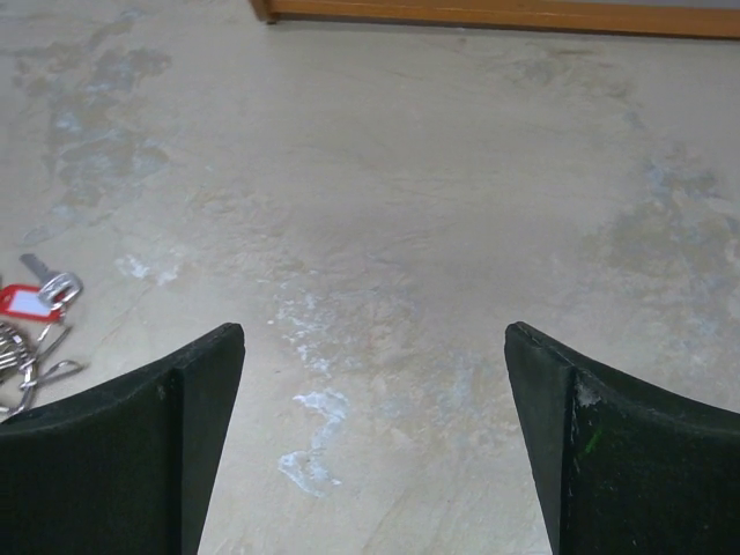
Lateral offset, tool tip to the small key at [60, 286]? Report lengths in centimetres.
left: 21.2 centimetres
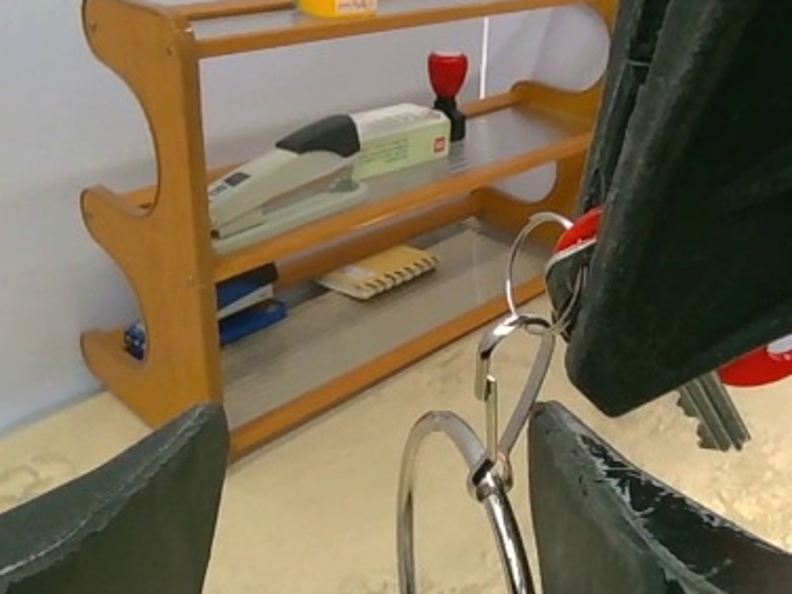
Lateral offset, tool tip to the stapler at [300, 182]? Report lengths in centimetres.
left: 7.3 centimetres
